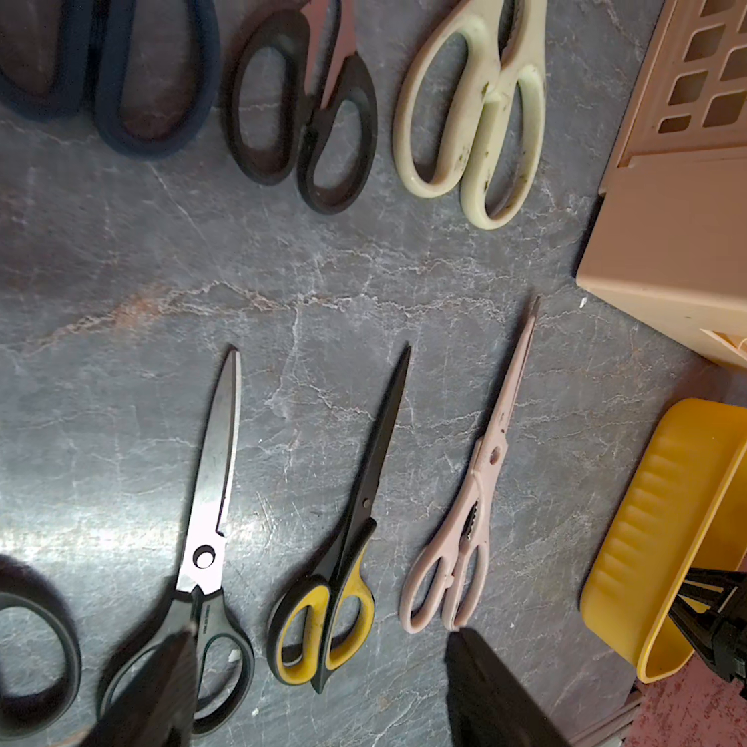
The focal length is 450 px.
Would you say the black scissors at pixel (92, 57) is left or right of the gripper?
left

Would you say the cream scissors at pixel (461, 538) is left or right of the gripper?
right

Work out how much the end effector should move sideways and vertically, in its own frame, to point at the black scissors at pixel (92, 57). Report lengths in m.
left 0.062 m and up 0.110 m

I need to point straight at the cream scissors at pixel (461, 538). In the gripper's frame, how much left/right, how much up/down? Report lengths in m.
right 0.092 m and down 0.120 m

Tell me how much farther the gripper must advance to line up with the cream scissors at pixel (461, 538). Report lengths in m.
0.160 m

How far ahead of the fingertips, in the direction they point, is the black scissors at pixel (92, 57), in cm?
8.6 cm

